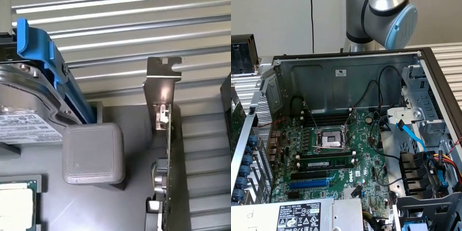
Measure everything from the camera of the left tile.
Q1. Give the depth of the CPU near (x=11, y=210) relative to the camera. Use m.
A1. The CPU near (x=11, y=210) sits about 0.233 metres away.

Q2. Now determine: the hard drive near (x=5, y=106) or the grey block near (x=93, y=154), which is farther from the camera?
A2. That would be the hard drive.

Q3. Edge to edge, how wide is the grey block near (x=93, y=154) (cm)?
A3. Roughly 2.8 centimetres.

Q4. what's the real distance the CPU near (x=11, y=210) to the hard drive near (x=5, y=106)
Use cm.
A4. The distance is about 12.5 centimetres.

